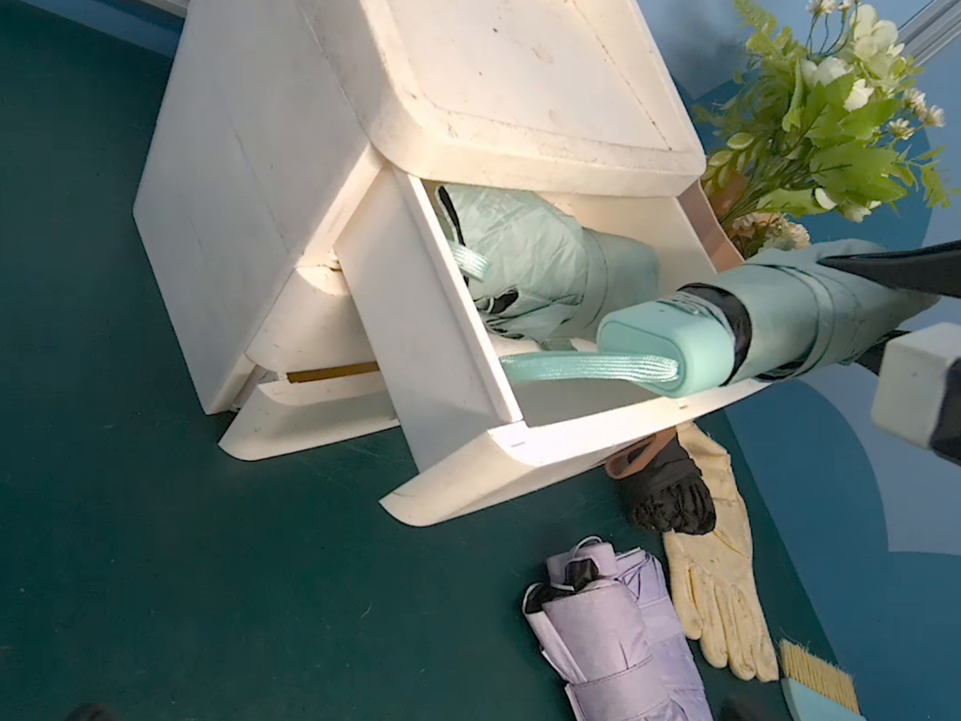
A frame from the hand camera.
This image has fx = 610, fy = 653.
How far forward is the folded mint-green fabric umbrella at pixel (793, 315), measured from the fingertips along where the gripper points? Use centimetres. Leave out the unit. 15.6
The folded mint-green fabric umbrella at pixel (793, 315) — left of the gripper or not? no
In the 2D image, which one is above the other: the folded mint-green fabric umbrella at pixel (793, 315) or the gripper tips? the folded mint-green fabric umbrella at pixel (793, 315)
